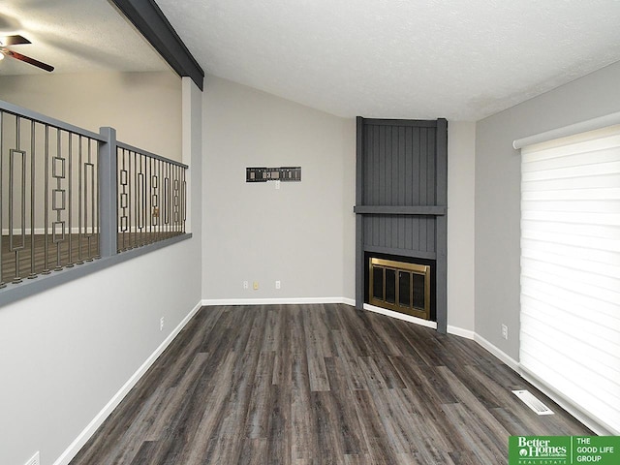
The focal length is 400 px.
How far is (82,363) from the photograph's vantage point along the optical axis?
2.34 metres

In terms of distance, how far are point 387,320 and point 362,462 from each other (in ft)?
9.05

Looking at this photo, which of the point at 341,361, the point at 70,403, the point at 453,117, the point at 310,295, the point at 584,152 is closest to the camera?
the point at 70,403

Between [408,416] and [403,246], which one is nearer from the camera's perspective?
[408,416]

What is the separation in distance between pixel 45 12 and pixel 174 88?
1835 millimetres

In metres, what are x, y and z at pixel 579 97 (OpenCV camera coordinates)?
(1.76, -0.88, 2.64)

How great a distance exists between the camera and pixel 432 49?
2961 mm

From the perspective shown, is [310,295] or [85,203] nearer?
[85,203]

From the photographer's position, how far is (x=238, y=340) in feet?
13.5

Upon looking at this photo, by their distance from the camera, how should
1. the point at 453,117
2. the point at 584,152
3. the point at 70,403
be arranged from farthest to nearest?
the point at 453,117
the point at 584,152
the point at 70,403

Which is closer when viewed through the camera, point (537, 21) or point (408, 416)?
point (537, 21)

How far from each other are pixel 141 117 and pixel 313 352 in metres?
4.00

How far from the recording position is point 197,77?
5164 mm

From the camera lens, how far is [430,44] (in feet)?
9.48

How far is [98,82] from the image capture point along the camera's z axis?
5.57m

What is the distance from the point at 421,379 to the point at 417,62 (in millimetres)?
2528

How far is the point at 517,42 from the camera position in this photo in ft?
8.17

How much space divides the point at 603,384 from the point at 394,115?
10.8ft

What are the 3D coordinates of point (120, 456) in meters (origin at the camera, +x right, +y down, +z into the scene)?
(-1.04, 1.23, 2.21)

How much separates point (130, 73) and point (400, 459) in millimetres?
5671

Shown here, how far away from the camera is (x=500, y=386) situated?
3.10m

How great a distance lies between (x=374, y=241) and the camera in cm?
518

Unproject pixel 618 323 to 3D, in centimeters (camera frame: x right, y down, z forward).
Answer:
(181, 53, 236)
